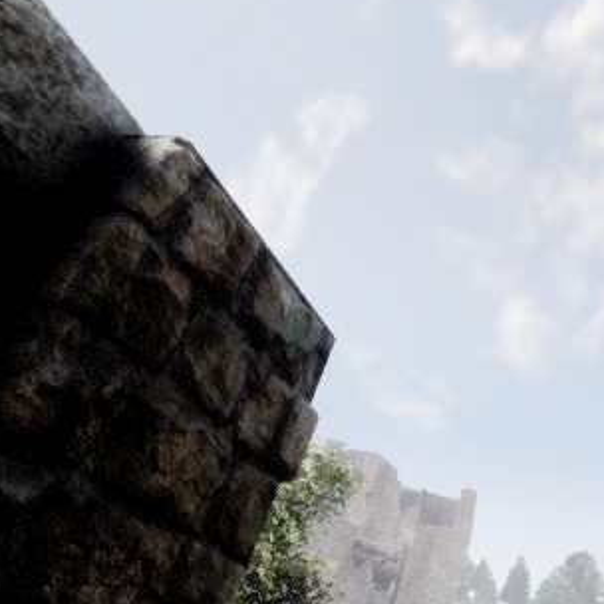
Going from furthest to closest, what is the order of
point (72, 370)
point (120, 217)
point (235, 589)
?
1. point (235, 589)
2. point (120, 217)
3. point (72, 370)

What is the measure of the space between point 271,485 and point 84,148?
1.44 metres

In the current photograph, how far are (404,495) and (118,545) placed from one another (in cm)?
7193

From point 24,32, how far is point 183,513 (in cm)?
153

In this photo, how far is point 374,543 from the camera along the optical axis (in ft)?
182

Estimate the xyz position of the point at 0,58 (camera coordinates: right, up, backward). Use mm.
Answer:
(-787, 667, -1881)

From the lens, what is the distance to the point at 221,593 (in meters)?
2.46

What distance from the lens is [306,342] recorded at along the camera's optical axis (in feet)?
9.21

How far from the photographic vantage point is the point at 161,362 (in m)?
2.11

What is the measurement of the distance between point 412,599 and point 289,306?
60.5 m

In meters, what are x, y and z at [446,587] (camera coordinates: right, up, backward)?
(13.02, -24.86, -55.97)

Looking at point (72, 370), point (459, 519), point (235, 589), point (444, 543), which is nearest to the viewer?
point (72, 370)

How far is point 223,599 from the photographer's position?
247cm

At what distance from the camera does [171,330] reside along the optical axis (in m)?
2.14

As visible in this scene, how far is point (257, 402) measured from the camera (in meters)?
2.54

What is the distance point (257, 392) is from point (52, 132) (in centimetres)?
114

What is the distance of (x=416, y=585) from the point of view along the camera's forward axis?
56932 millimetres

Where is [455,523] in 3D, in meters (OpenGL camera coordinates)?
(15.75, -22.00, -63.10)

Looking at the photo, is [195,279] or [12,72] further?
[195,279]

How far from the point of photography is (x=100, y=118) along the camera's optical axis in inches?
84.8

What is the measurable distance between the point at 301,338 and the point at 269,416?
0.35 metres

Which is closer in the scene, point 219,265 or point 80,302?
point 80,302

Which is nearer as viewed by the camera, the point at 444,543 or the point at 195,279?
the point at 195,279
